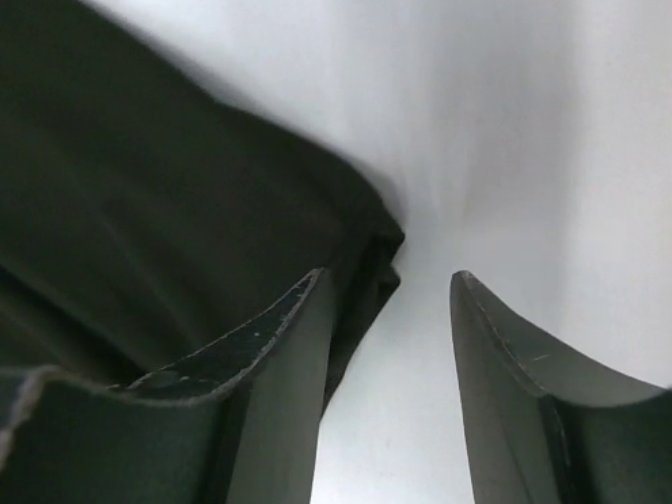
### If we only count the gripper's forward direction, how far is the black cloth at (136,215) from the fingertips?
0.047 m

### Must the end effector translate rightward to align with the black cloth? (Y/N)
N

